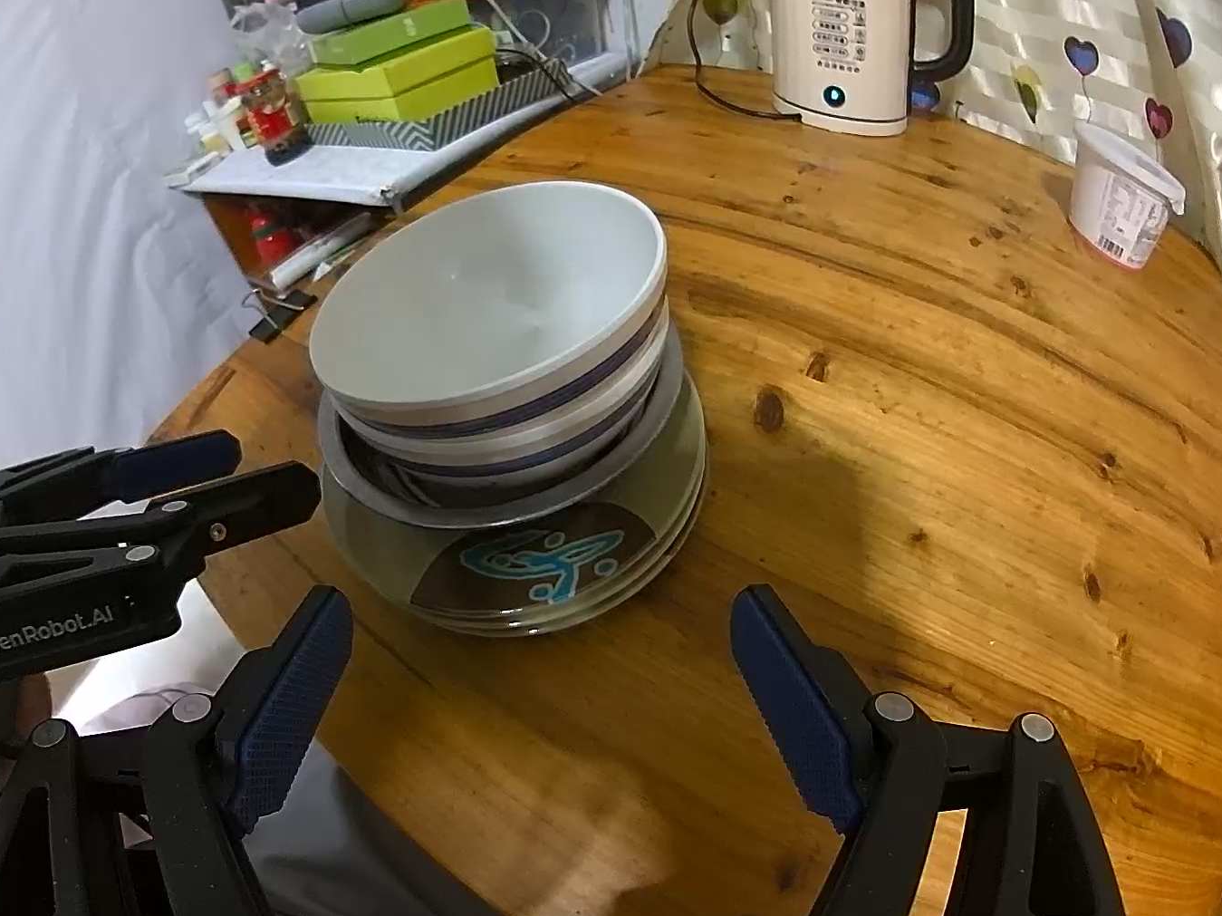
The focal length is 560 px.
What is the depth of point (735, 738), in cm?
15.3
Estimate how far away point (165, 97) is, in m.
0.736
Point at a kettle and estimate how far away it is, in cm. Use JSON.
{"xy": [848, 14], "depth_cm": 31.4}
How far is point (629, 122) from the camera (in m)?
0.468
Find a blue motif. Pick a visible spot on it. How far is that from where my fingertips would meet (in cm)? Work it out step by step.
Where the fingertips would meet: pixel (542, 594), depth ≈ 12.9 cm
Blue motif: pixel (495, 559), depth ≈ 17.8 cm
Ahead = object depth - fingertip depth = 17.8 - 12.9 = 4.9 cm
Right of the fingertips ≈ -1.5 cm
Down from the fingertips ≈ 0.2 cm
Total distance = sqrt(ahead^2 + right^2 + down^2) = sqrt(4.9^2 + (-1.5)^2 + 0.2^2) = 5.1 cm
